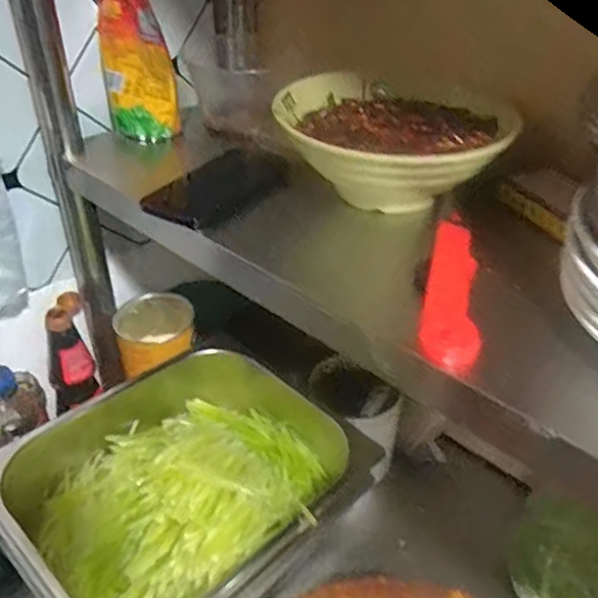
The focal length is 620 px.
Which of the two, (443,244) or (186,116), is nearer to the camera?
(443,244)

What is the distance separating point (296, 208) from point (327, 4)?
1.188ft

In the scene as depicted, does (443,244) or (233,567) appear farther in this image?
(233,567)

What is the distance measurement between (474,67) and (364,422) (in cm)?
59.4

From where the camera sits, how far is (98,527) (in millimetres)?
591

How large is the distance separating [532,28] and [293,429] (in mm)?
706

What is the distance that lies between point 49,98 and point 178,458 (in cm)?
39.8

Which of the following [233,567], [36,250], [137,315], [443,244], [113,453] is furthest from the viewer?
[137,315]

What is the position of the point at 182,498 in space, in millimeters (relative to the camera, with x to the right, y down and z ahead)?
(-109, 186, 580)

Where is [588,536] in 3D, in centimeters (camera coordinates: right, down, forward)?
(27.7, 22.7, 59.6)

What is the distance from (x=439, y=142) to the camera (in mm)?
524

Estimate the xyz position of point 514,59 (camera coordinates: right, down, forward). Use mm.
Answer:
(335, -372, 967)

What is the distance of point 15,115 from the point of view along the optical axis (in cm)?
65.1

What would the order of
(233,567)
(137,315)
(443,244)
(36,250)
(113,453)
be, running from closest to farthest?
(443,244), (233,567), (113,453), (36,250), (137,315)

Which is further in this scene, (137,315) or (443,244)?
(137,315)

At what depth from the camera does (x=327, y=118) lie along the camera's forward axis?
574mm

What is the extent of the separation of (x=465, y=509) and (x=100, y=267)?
540 millimetres

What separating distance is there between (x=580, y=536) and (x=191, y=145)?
620 mm

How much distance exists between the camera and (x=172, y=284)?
95.0 cm

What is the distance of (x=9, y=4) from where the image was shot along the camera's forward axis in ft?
1.96

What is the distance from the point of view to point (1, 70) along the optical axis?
0.63 m

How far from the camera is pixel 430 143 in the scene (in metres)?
0.53

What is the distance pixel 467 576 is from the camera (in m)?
0.73
